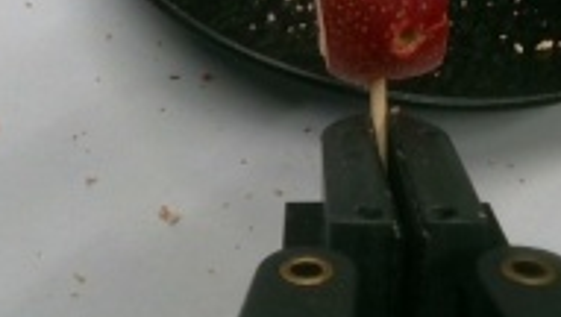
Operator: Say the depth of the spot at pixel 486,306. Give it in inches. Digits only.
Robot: 2.6
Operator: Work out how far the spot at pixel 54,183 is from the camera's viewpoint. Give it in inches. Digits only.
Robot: 6.3
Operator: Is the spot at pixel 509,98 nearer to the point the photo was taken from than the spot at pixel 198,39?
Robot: yes
